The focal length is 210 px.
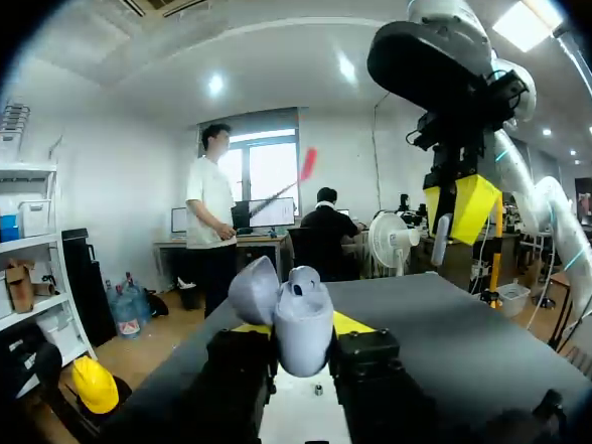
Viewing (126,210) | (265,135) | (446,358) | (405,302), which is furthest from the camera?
(265,135)

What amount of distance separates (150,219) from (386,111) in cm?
359.6

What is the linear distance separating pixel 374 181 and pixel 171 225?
289.1 cm

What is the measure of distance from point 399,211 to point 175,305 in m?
2.633

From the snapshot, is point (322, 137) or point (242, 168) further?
point (242, 168)

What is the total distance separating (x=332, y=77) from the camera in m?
2.132

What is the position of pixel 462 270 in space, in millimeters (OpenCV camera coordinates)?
(1257, 349, 1205)

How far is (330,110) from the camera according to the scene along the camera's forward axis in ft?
9.146

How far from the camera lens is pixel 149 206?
90.62 inches

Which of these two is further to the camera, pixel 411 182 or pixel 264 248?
pixel 411 182

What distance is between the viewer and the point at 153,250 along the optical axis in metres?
2.323

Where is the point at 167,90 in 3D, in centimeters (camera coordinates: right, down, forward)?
(-163.2, -169.1, 193.3)

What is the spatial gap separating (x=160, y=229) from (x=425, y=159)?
12.521ft

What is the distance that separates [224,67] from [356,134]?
6.449 ft

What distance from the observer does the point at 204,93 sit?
2203 millimetres

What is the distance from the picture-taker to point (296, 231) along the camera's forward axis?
69.96 inches

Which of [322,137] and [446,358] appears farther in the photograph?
[322,137]

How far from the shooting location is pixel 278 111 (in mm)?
2868

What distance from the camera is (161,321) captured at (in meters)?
1.629

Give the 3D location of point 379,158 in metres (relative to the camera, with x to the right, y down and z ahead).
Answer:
(1.135, -0.886, 2.676)

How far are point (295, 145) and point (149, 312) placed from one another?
2.832 m

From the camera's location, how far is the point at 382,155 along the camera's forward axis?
266.3 centimetres

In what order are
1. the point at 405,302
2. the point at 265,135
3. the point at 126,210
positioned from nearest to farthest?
the point at 405,302 → the point at 126,210 → the point at 265,135
